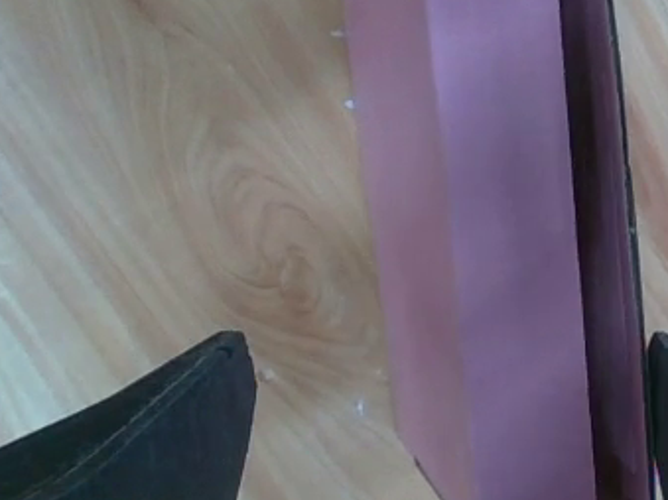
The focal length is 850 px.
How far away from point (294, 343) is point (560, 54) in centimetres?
11.3

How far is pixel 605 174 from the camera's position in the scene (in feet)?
0.458

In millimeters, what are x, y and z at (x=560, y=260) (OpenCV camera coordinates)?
(41, 2, 148)

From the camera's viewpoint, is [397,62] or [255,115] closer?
[397,62]

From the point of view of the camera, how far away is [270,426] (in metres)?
0.229

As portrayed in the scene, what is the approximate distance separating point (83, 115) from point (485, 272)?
0.113 metres

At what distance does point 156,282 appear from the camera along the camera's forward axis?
22.0 cm

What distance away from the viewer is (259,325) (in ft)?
0.739

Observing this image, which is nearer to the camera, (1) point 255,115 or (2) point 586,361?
(2) point 586,361

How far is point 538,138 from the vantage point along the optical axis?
0.145 meters

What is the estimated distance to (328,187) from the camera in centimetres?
22.4

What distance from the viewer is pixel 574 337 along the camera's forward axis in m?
0.149

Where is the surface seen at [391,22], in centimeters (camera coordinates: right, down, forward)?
(1.2, -4.5, 16.9)

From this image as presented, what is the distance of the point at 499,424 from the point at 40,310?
0.121 m

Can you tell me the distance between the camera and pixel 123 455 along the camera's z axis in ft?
0.317

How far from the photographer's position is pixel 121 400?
117 mm

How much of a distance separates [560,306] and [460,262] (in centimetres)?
2.0

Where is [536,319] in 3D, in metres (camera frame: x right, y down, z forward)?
(0.037, 0.013, 0.149)

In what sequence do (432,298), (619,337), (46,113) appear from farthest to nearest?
(46,113) > (432,298) > (619,337)

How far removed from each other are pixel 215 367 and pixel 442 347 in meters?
0.051

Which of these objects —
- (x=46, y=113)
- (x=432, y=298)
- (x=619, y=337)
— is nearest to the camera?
(x=619, y=337)

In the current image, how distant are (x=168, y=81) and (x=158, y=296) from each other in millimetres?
53

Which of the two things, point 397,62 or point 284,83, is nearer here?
point 397,62
